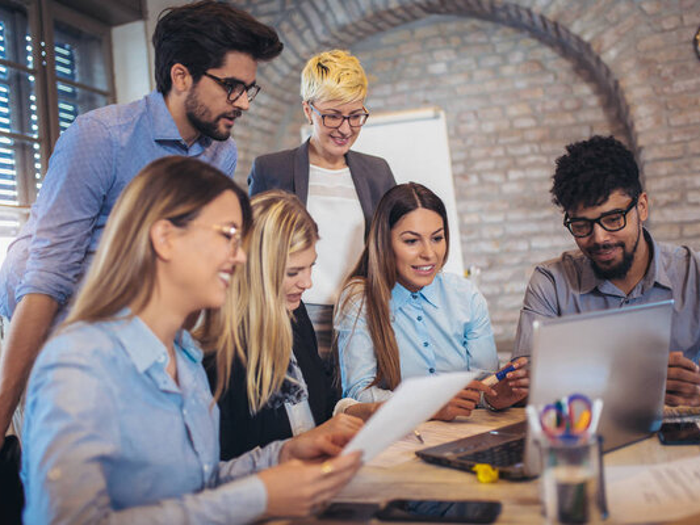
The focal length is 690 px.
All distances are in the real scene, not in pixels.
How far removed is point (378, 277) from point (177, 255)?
105 cm

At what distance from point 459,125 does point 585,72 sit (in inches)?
32.9

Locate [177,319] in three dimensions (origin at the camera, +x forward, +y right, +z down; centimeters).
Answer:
(105, -26, 9)

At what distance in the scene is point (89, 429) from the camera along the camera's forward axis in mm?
841

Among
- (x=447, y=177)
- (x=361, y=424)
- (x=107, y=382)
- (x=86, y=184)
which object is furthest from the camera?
(x=447, y=177)

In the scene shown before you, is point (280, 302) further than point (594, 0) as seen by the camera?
No

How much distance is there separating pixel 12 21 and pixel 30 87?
0.31 meters

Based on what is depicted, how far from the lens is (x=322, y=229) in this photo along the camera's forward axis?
227 centimetres

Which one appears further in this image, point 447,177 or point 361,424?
point 447,177

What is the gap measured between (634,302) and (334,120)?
1048 millimetres

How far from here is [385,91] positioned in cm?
469

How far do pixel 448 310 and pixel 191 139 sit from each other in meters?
0.88

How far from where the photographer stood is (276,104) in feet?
15.1

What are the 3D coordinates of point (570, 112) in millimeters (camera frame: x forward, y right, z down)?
(4310, 1382, -942)

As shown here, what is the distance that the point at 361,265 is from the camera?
2.09 meters

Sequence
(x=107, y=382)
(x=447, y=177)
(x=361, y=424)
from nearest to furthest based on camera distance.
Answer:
(x=107, y=382)
(x=361, y=424)
(x=447, y=177)

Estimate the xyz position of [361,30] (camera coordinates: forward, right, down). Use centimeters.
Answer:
(450, 8, -151)

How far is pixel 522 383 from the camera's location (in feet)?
4.71

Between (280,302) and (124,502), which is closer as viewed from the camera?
(124,502)

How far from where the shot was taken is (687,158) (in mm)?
3696

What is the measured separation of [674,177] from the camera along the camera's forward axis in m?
3.72

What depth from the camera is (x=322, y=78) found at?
2144mm

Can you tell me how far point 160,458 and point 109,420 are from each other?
4.4 inches
